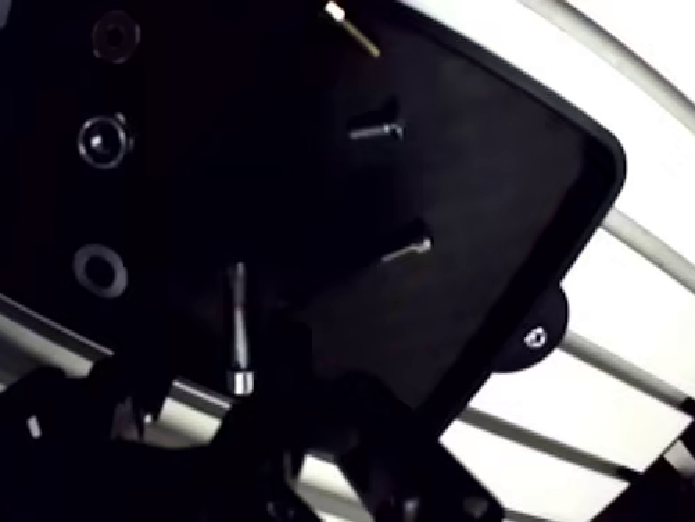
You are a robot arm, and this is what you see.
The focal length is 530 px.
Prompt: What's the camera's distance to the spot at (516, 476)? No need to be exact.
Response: 23 centimeters

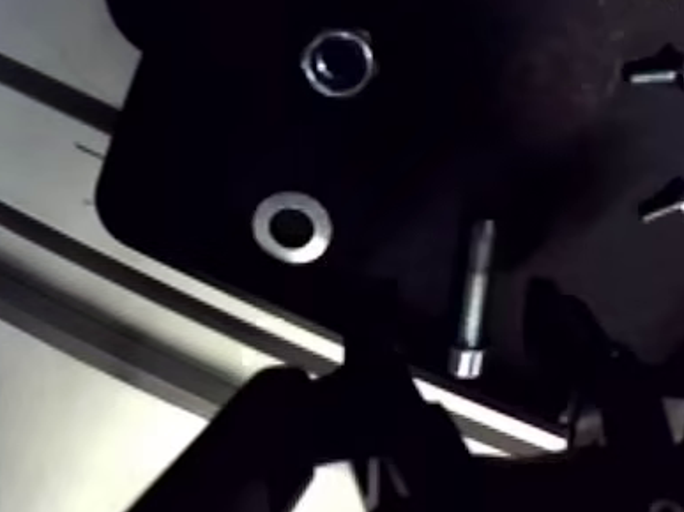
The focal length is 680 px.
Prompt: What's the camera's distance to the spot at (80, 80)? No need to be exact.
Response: 19 centimeters

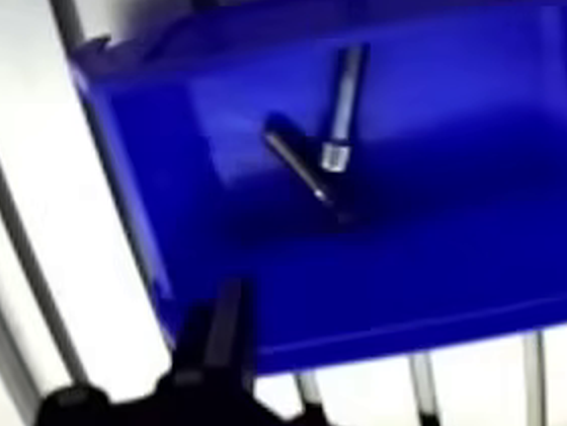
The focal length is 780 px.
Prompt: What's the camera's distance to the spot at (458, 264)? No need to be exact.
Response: 26 centimeters

